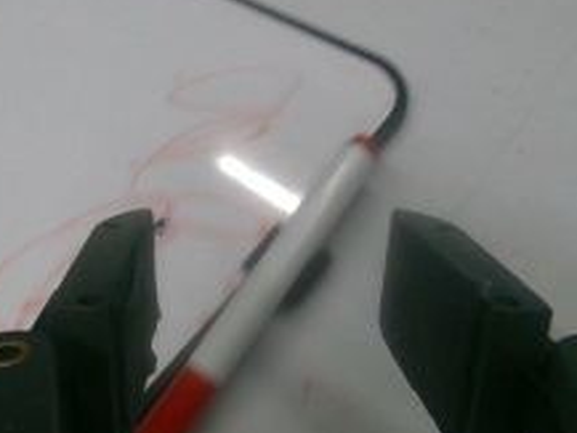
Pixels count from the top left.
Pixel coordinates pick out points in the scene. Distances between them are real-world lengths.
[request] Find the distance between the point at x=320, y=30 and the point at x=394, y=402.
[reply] A string stretched from the point at x=320, y=30 to the point at x=394, y=402 would measure 4.9 inches.
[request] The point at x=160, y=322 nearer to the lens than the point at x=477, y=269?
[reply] no
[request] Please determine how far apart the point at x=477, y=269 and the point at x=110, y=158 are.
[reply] Between the point at x=477, y=269 and the point at x=110, y=158, the distance is 5.1 inches.
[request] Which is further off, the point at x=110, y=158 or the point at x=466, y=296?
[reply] In terms of distance to the camera, between the point at x=110, y=158 and the point at x=466, y=296 the larger belongs to the point at x=110, y=158.
